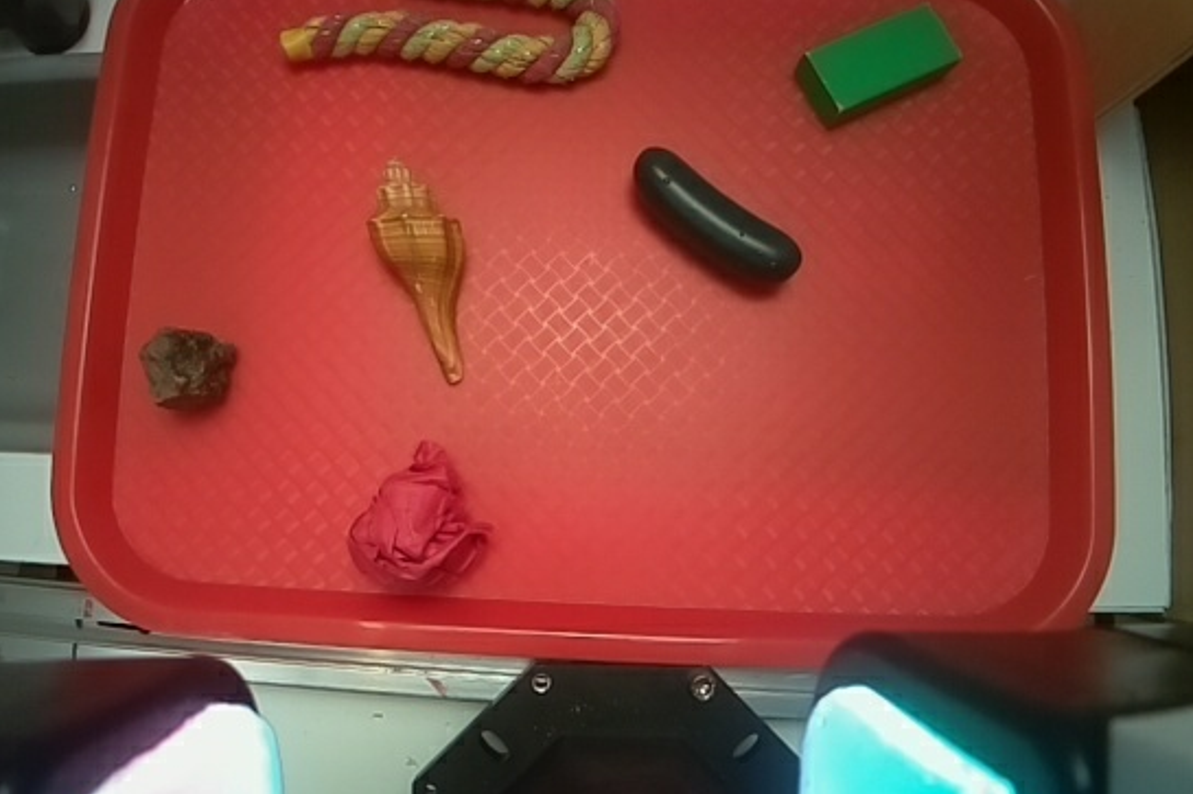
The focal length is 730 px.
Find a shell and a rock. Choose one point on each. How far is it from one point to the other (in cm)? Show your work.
Shell: pixel (423, 263), depth ≈ 27.6 cm
Rock: pixel (191, 366), depth ≈ 27.2 cm
Difference in the image plane ≈ 9.7 cm
Depth difference = 27.6 - 27.2 = 0.4 cm
Total distance = sqrt(difference in the image plane^2 + depth difference^2) = sqrt(9.7^2 + 0.4^2) = 9.7 cm
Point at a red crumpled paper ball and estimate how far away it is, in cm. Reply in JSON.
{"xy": [417, 521], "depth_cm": 24.9}
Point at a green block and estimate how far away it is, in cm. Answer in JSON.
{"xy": [878, 66], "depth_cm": 28.9}
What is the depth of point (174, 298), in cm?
30.5
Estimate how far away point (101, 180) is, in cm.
29.5
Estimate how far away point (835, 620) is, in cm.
28.0
